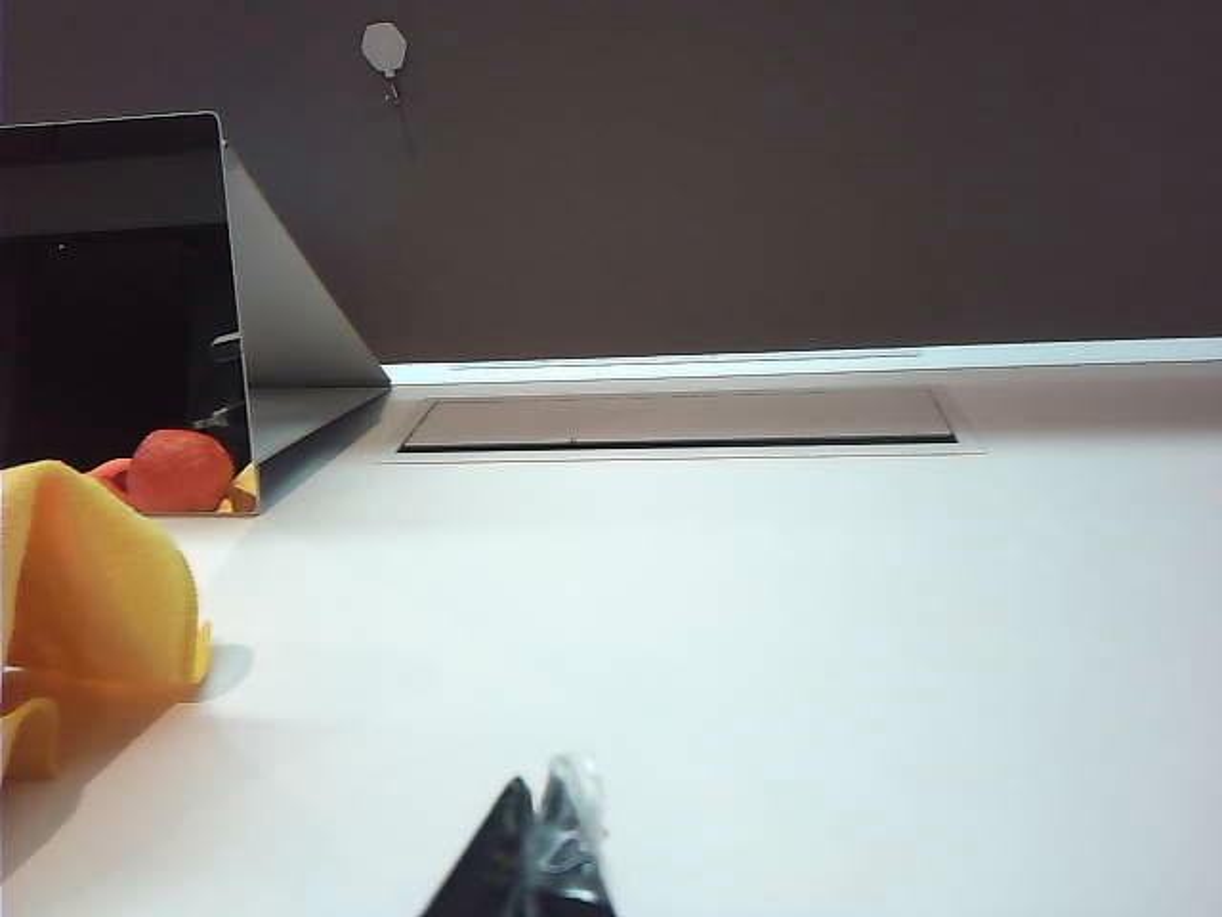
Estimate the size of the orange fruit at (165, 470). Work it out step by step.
True size ≈ 6.6 cm
Edges: (128, 470), (233, 470)
Apparent size = 233 − 128 = 105 px
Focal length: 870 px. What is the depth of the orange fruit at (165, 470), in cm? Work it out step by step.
Depth = focal length × true size ÷ apparent size = 870 × 6.6 ÷ 105 = 54.7 cm
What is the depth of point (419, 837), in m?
0.297
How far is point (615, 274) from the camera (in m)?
0.660
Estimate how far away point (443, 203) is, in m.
0.647
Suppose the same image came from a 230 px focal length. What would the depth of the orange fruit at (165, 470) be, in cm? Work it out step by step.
Depth = focal length × true size ÷ apparent size = 230 × 6.6 ÷ 105 = 14.5 cm
